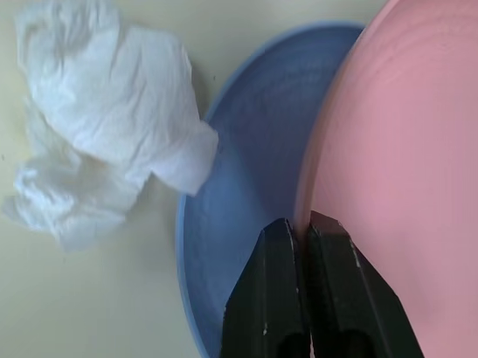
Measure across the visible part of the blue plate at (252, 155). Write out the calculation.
Actual size ≈ 14.9 cm
Endpoints: (189, 326), (300, 29)
Size in the image = √((300 - 189)² + (326 - 29)²) = 317 px
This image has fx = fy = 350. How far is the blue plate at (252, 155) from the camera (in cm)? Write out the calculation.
Depth = focal length × actual size / size in the image = 350 × 14.9 / 317 = 16.5 cm
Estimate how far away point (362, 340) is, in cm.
6.0
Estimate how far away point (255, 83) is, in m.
0.160
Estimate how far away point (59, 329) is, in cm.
12.7
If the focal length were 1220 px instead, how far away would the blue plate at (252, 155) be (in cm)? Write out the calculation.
Depth = focal length × actual size / size in the image = 1220 × 14.9 / 317 = 57.3 cm
